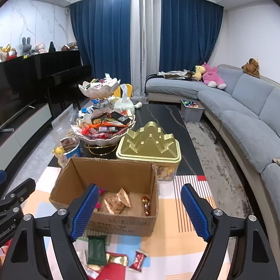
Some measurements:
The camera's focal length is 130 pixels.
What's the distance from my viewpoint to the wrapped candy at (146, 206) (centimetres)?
35.8 cm
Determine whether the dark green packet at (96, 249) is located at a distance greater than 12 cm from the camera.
yes
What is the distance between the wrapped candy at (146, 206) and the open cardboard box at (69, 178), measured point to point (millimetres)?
235 mm
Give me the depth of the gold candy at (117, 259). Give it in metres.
0.230 m
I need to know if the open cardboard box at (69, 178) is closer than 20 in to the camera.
yes
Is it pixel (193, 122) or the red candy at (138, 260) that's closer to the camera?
the red candy at (138, 260)
